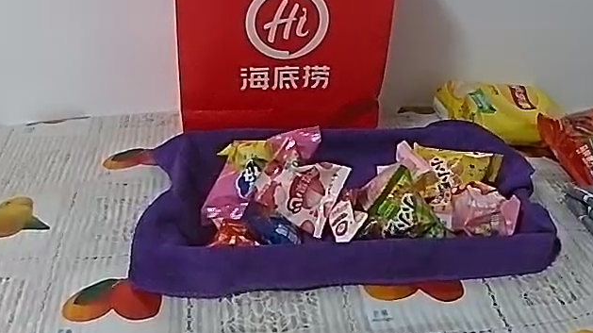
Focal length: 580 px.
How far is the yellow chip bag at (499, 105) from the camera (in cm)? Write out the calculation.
Actual span ≈ 12.9 cm
Opposite edges: (443, 83), (536, 120)
Span in pixels = √((536 - 443)² + (120 - 83)²) = 100 px
Distance = focal length × actual span / span in pixels = 580 × 12.9 / 100 = 74.8 cm
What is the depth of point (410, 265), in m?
0.47
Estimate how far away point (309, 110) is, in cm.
63.3
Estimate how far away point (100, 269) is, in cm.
45.7
